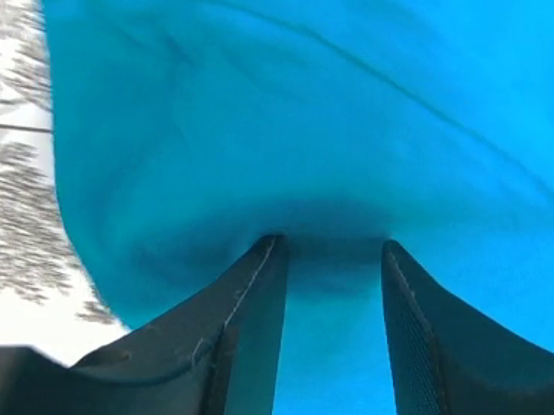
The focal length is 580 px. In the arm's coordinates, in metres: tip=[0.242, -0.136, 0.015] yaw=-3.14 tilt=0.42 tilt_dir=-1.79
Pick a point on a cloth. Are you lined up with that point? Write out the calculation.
Cloth: pixel (511, 49)
Spot straight below the gripper: (327, 245)
Error right in the picture ≈ 0.042 m
Error up in the picture ≈ 0.051 m
Picture right, in the arm's axes = (cos(yaw), sin(yaw)) = (cos(-3.14), sin(-3.14)) = (-1.000, -0.002)
Picture up, in the arm's axes = (-sin(yaw), cos(yaw)) = (0.002, -1.000)
Move = error right × picture right + error up × picture up = 0.042 × (-1.000, -0.002) + 0.051 × (0.002, -1.000) = (-0.042, -0.051) m
Goal = tip + move = (0.242, -0.136) + (-0.042, -0.051) = (0.200, -0.187) m
Length of the move = √((-0.042)² + (-0.051)²) = 0.066 m
Lined up (within 0.02 m)? 0.066 ≥ 0.02, so no
